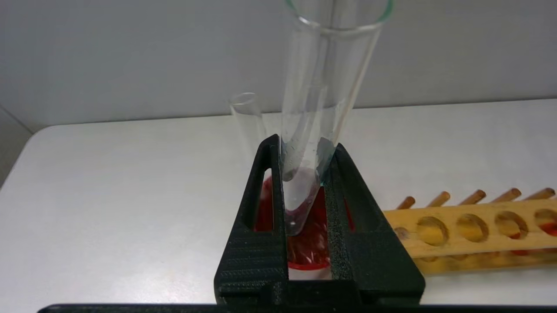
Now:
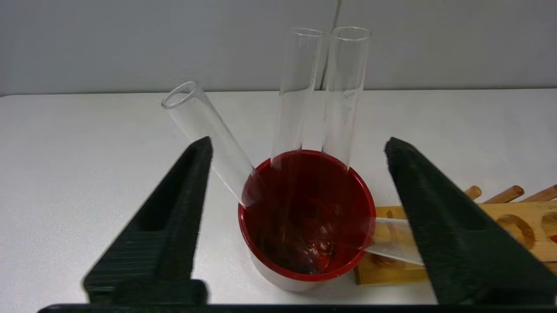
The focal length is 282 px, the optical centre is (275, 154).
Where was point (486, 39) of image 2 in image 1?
[460, 61]
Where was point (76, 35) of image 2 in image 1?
[110, 75]
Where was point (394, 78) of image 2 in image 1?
[383, 97]
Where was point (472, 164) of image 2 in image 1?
[454, 172]
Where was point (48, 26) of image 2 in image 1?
[89, 69]
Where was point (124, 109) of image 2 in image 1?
[149, 133]
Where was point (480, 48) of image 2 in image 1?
[457, 69]
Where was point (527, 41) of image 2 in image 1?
[497, 62]
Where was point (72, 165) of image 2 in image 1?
[108, 183]
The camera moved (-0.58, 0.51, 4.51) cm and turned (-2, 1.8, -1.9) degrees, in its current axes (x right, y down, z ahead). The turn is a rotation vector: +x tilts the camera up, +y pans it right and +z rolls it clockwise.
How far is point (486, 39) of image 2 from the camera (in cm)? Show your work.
Same point in image 1: (460, 61)
Lens distortion: small
Corrected for the turn = (460, 61) rotated by (2, -1.8, 1.9) degrees = (453, 58)
Disparity in x = 453 - 486 = -33 px
Pixels from centre = 453 - 275 = 178 px
Depth = (focal length * move right - pixels from centre * move ahead) / disparity = (282 * (-0.58) - 178 * 4.51) / (-33) = (-163.56 - 802.78) / (-33) = -966.34 / (-33) = 29.3 cm
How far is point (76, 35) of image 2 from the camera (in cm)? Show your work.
Same point in image 1: (110, 75)
Lens distortion: small
Corrected for the turn = (110, 75) rotated by (2, -1.8, 1.9) degrees = (99, 57)
Disparity in x = 99 - 76 = 23 px
Pixels from centre = 99 - 275 = -176 px
Depth = (focal length * move right - pixels from centre * move ahead) / disparity = (282 * (-0.58) - (-176) * 4.51) / 23 = (-163.56 - (-793.76)) / 23 = 630.2 / 23 = 27.4 cm
